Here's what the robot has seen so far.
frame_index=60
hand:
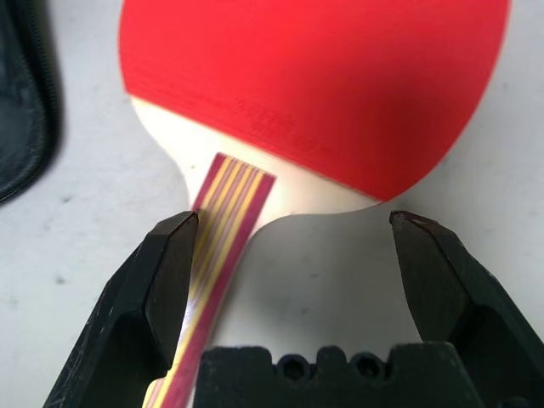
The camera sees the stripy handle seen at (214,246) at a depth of 5.3 inches.
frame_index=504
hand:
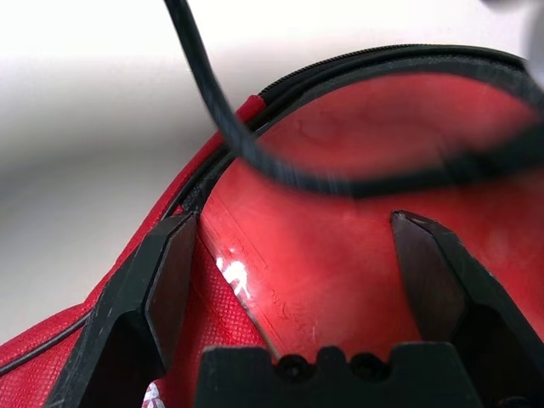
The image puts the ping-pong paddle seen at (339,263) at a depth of 4.9 inches.
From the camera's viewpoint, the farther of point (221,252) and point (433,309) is point (221,252).
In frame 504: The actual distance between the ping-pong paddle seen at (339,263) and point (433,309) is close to 1.5 inches.
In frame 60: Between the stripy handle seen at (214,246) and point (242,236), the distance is 0.5 inches.
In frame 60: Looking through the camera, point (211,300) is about 5.3 inches away.
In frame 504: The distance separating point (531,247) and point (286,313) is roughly 3.8 inches.
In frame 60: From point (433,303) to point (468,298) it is 0.6 inches.
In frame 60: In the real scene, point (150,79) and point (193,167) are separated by 1.6 inches, point to point.
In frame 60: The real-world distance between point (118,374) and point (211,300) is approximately 2.4 inches.
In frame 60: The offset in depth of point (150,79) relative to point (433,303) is 1.8 inches.
